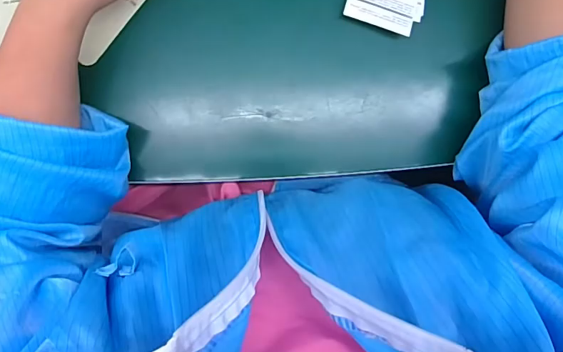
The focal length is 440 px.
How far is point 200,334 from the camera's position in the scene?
0.19m

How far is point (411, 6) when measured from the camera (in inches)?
12.70

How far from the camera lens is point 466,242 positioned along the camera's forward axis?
241mm

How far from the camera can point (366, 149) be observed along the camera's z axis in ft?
1.15

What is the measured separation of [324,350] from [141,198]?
1.059 ft

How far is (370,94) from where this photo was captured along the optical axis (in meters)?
0.34

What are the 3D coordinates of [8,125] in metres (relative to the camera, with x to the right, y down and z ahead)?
(-0.170, -0.025, 0.238)

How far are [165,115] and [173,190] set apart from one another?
5.91 inches

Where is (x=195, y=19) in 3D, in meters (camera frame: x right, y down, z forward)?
(-0.067, -0.120, 0.322)

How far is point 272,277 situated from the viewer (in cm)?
28.0

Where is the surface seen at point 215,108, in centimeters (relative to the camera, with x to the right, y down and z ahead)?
(-5.1, -5.1, 33.3)

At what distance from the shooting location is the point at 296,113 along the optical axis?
33.7cm

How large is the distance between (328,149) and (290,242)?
0.319ft

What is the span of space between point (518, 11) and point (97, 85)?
0.35 meters

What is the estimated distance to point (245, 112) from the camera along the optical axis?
0.33 metres

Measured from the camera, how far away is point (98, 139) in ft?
0.89
